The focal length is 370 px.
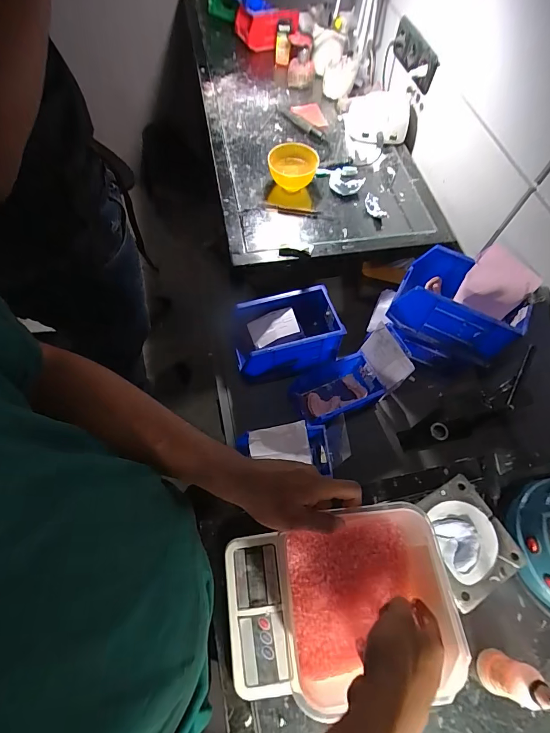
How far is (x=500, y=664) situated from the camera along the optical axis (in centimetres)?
42.8

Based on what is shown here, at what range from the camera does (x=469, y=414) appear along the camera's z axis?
28.71 inches

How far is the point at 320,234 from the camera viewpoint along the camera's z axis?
786 mm

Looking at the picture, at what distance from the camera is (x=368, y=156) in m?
0.883

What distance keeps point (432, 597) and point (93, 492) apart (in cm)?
41.2

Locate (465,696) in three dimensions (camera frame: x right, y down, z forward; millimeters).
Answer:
(228, 395, 439)

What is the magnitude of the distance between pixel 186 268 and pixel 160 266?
116mm

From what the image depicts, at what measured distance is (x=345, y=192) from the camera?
821mm

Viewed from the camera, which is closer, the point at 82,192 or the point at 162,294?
the point at 82,192

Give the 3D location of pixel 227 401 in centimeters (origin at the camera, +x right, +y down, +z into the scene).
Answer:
(-10.2, 7.6, 79.0)

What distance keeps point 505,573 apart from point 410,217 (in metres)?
0.686

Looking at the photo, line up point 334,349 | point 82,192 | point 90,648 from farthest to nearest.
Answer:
point 334,349
point 82,192
point 90,648

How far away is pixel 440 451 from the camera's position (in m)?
0.761

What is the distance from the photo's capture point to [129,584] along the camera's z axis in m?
0.226

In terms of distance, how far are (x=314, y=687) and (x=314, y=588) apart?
8.8cm

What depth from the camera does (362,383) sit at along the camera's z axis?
0.798 metres

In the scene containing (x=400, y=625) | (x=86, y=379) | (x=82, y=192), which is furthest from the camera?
(x=82, y=192)

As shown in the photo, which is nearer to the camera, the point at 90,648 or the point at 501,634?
the point at 90,648

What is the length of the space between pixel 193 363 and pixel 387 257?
846 millimetres

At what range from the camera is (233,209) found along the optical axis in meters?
0.816

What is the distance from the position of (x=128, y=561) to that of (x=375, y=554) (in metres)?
0.305

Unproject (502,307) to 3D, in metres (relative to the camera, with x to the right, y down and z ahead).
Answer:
(0.421, -0.109, 0.679)

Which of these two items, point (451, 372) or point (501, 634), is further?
point (451, 372)
